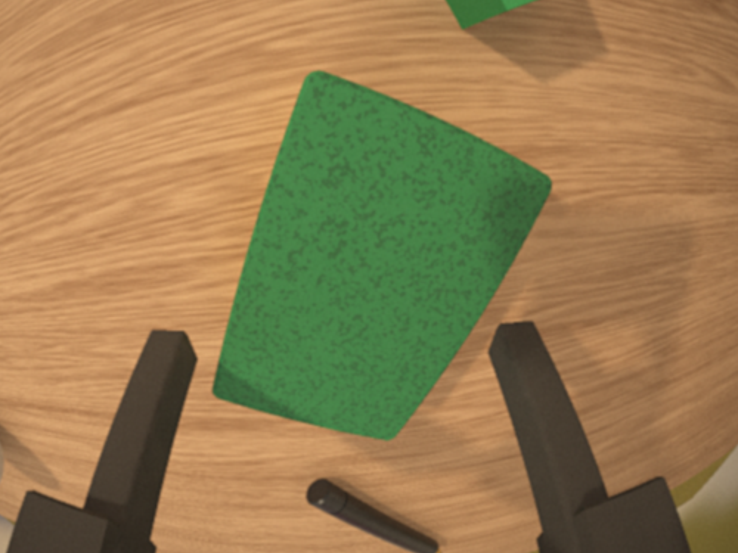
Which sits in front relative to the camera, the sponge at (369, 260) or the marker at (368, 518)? sponge
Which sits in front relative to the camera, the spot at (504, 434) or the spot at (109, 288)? spot at (109, 288)
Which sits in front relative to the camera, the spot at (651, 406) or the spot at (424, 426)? spot at (424, 426)
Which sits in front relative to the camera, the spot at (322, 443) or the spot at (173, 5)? spot at (173, 5)
